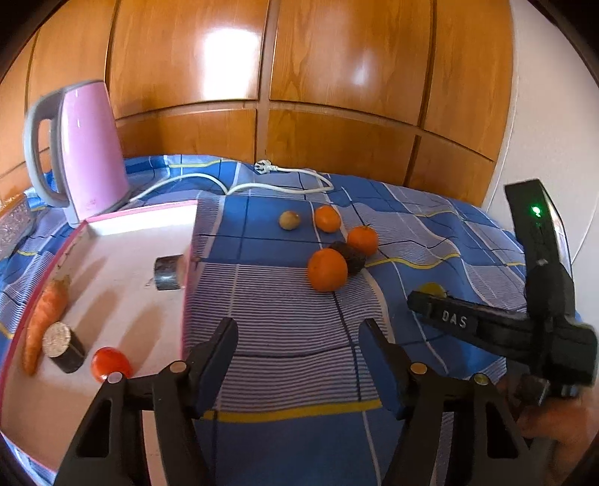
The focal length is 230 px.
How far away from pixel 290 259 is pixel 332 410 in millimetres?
163

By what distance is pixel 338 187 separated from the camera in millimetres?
421

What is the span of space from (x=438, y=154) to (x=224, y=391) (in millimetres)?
685

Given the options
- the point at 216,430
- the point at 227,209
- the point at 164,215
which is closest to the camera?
the point at 216,430

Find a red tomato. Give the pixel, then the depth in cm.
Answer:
[111,363], 9.8 cm

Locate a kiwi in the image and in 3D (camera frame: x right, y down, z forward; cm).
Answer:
(289, 220), at (-1.0, -5.1, 28.9)

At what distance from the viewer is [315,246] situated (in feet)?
0.905

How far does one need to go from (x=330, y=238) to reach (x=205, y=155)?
0.346 meters

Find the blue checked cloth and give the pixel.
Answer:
(285, 322)

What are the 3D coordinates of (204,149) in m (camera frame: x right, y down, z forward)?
(-0.205, -0.244, 0.435)

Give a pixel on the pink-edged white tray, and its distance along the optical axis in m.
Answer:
[112, 269], 0.190 m

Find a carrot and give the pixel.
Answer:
(45,318)

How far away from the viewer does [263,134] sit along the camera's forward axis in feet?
1.451

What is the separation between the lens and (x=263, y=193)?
1.131ft

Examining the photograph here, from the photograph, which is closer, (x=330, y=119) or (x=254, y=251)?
(x=254, y=251)

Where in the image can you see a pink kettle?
(90, 150)

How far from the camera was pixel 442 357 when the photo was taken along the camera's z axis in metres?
0.154

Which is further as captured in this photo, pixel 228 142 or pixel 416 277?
pixel 228 142

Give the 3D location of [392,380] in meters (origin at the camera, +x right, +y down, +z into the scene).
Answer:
(0.034, 0.043, 0.069)

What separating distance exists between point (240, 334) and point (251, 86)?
1.514 ft

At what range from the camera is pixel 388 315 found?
0.636ft

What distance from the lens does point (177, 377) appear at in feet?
0.213

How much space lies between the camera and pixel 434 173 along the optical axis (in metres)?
0.531
